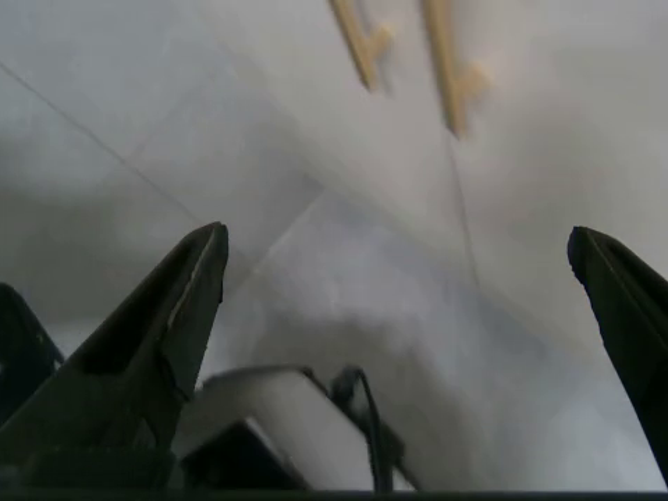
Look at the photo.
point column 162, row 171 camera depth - 691 millimetres
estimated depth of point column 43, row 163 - 590 millimetres
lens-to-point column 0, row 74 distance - 512 millimetres
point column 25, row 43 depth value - 508 millimetres
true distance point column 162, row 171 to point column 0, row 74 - 218 millimetres
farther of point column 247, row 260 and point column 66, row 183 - Point column 247, row 260
